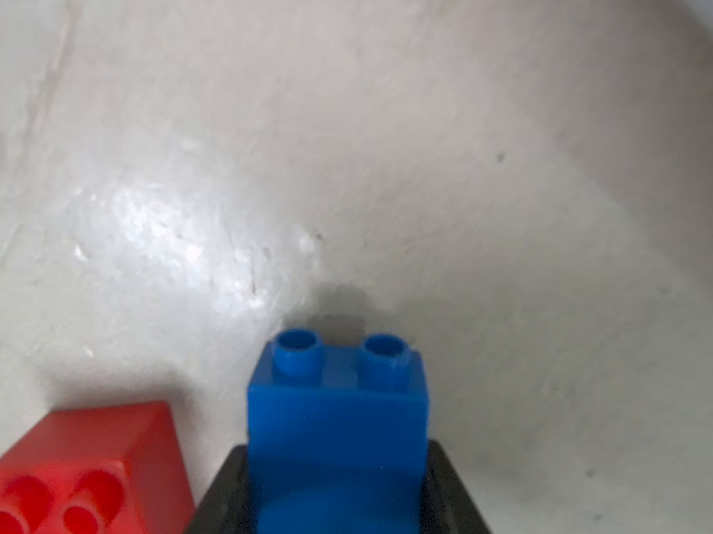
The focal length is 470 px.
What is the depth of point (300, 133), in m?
0.093
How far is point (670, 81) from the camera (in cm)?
8.4
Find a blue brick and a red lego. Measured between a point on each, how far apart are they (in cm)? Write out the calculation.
Blue brick: at (335, 404), depth ~ 8.1 cm
Red lego: at (88, 484), depth ~ 9.2 cm
Offset across the image ~ 5.2 cm
Depth offset = 9.2 - 8.1 = 1.1 cm
Distance = sqrt(offset across the image**2 + depth offset**2) = sqrt(5.2**2 + 1.1**2) = 5.3 cm
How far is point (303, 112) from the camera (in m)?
0.092
